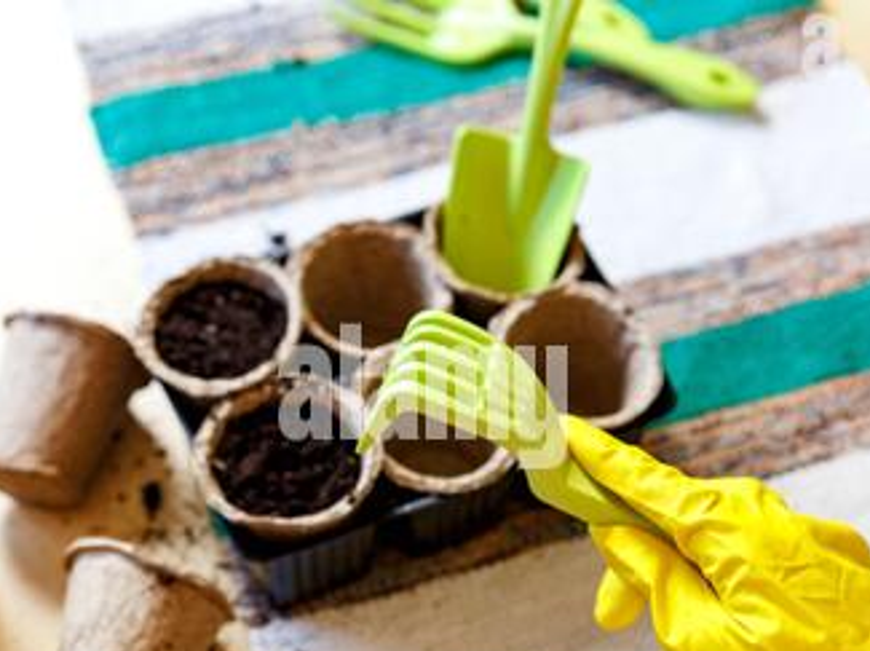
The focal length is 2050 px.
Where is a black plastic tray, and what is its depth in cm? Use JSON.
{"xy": [378, 513], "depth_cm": 80.1}
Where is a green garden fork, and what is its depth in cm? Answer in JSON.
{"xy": [491, 411], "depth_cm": 66.5}
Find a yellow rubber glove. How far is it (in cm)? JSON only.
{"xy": [785, 628], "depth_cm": 65.6}
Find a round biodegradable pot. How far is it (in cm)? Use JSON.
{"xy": [127, 646], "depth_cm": 76.8}
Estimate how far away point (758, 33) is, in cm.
100.9
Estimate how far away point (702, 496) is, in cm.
67.7
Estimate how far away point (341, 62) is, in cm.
97.6
